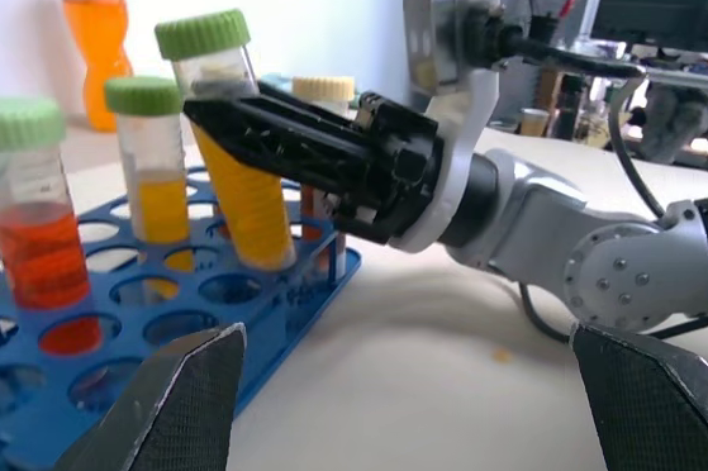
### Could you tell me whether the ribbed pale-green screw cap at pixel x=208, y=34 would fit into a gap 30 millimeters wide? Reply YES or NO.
YES

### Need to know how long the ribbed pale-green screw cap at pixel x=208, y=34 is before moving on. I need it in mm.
33 millimeters

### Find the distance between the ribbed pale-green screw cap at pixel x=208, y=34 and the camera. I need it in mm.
180 millimeters

